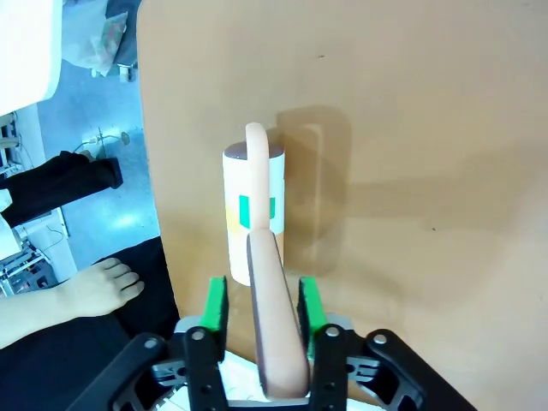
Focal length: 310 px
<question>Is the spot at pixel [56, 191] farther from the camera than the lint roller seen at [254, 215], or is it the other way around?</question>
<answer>The spot at pixel [56, 191] is the more distant one.</answer>
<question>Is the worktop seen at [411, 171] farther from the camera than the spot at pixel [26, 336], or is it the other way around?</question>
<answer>The spot at pixel [26, 336] is the more distant one.</answer>
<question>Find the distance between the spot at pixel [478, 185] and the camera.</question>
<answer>It's about 16.4 centimeters away.</answer>
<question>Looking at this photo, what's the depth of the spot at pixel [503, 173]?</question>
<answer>I'd estimate 15.1 centimeters.</answer>
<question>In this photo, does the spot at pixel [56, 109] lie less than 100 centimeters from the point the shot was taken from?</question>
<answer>no</answer>
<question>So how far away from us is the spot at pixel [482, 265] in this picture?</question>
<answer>That's 17.9 centimeters.</answer>
